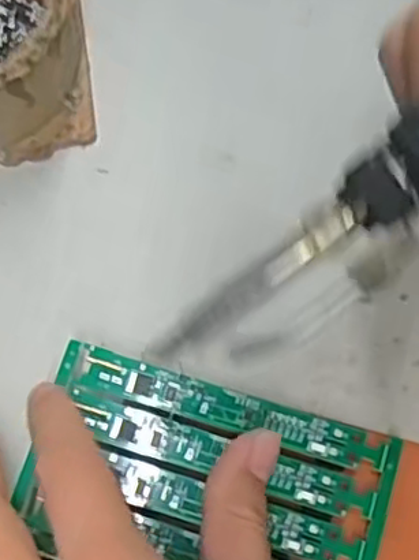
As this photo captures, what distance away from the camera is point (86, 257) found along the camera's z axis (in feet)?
1.028

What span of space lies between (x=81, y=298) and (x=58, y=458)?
0.295 feet

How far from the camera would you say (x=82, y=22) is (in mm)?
347

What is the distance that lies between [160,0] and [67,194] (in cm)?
9.8

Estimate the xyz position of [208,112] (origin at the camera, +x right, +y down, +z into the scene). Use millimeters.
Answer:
(-1, -69, 336)

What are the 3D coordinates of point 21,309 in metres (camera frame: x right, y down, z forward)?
(-0.072, 0.011, 0.306)

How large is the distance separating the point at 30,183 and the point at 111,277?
0.052m

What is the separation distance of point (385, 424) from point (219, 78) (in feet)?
0.517

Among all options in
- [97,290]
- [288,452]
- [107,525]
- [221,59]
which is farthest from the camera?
[221,59]

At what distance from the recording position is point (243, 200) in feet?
1.042

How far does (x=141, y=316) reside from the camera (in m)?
0.304

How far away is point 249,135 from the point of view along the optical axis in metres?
0.331

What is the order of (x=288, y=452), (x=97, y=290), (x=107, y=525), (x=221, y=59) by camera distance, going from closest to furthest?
(x=107, y=525), (x=288, y=452), (x=97, y=290), (x=221, y=59)

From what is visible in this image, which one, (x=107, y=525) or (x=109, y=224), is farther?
(x=109, y=224)

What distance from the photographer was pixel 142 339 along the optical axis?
0.301 m

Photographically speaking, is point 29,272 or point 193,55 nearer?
point 29,272

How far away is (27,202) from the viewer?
32.1 cm

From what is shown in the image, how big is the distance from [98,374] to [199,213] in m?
0.078

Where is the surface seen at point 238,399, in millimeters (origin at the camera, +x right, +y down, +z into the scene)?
(10, 42, 278)

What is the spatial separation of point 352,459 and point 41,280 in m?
0.135

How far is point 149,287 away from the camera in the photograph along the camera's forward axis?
0.308 meters

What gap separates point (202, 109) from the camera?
336 millimetres

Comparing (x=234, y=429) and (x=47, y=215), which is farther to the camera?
(x=47, y=215)
